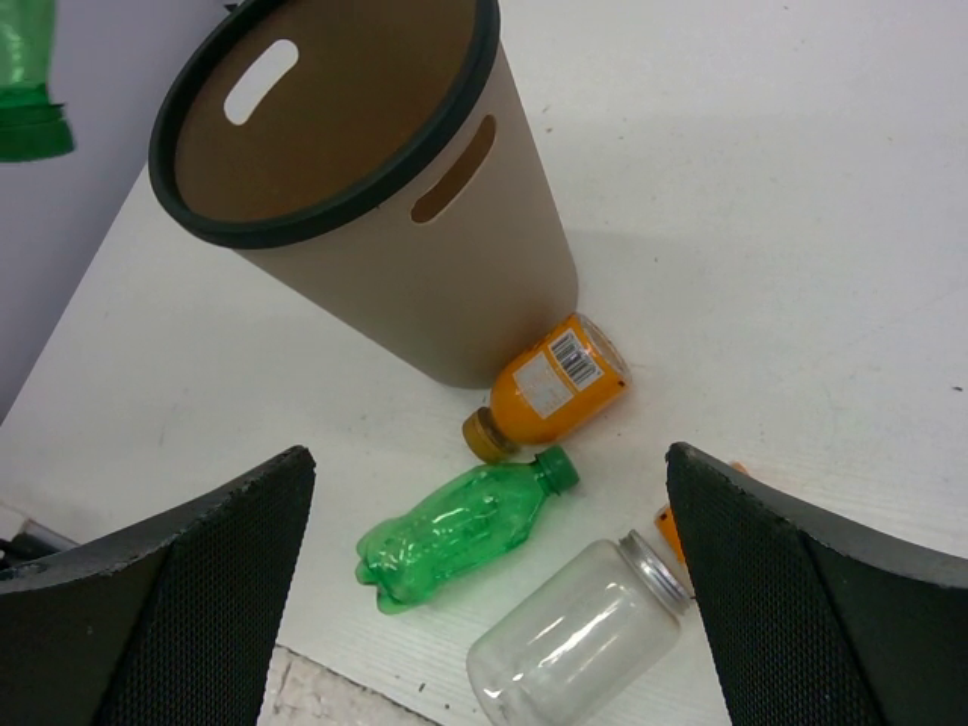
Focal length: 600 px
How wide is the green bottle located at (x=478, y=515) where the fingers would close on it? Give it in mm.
58
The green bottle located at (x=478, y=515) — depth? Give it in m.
0.392
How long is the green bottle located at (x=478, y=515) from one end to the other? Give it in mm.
159
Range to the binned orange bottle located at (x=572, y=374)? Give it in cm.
37.7
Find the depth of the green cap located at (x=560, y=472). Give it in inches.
15.4
